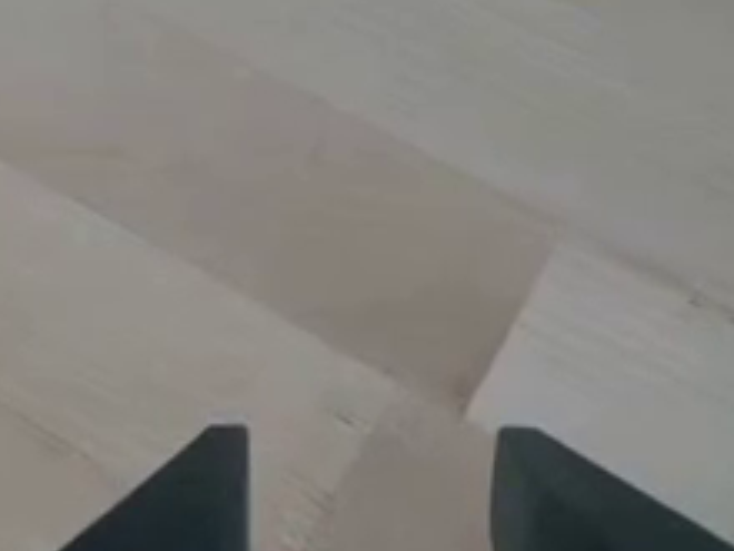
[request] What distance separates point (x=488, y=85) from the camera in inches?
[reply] About 9.8 inches.
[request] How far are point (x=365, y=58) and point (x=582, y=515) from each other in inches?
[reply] About 7.0 inches.
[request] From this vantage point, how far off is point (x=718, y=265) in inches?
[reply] About 9.3 inches.
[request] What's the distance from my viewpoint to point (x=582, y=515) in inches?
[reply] About 3.4 inches.
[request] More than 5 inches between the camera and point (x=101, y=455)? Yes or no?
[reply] Yes.
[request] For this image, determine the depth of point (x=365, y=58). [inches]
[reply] About 9.9 inches.
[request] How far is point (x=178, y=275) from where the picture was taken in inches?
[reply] About 9.5 inches.
